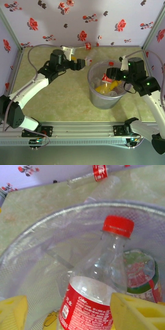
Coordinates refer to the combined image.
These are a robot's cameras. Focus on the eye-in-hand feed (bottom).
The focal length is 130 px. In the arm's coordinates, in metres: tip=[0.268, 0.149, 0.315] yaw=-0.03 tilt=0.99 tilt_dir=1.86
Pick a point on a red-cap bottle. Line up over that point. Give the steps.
Red-cap bottle: at (93, 302)
Going straight down, the gripper lands at: (89, 304)
Error right in the picture ≈ 0.004 m
Error up in the picture ≈ 0.002 m
Picture right, in the arm's axes = (cos(yaw), sin(yaw)) = (cos(-0.03), sin(-0.03)) = (1.000, -0.030)
Picture up, in the arm's axes = (-sin(yaw), cos(yaw)) = (0.030, 1.000)
Move = error right · picture right + error up · picture up = 0.004 · (1.000, -0.030) + 0.002 · (0.030, 1.000) = (0.004, 0.002) m
Target = tip + move = (0.268, 0.149) + (0.004, 0.002) = (0.272, 0.151) m
Distance to move = √(0.004² + 0.002²) = 0.004 m
Lined up before the move (within 0.02 m)? 0.004 < 0.02, so yes
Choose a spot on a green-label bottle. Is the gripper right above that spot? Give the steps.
Green-label bottle: at (139, 275)
Going straight down, the gripper lands at: (89, 304)
Error right in the picture ≈ 0.052 m
Error up in the picture ≈ 0.036 m
Picture right, in the arm's axes = (cos(yaw), sin(yaw)) = (cos(-0.03), sin(-0.03)) = (1.000, -0.030)
Picture up, in the arm's axes = (-sin(yaw), cos(yaw)) = (0.030, 1.000)
Move = error right · picture right + error up · picture up = 0.052 · (1.000, -0.030) + 0.036 · (0.030, 1.000) = (0.053, 0.034) m
Target = tip + move = (0.268, 0.149) + (0.053, 0.034) = (0.321, 0.183) m
Distance to move = √(0.053² + 0.034²) = 0.063 m
Lined up (within 0.02 m)? 0.063 ≥ 0.02, so no
